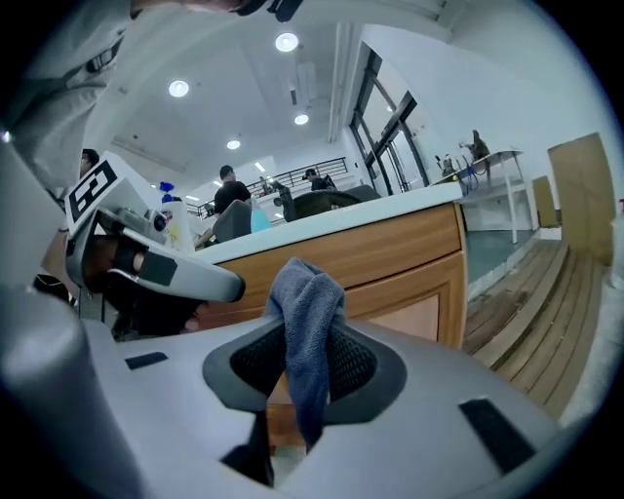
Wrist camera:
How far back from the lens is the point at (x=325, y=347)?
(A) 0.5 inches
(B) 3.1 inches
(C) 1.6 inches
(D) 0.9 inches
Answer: B
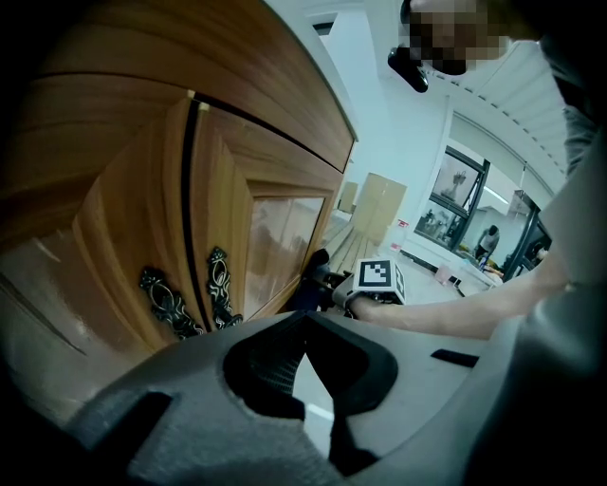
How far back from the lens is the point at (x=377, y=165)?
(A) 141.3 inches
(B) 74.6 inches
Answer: B
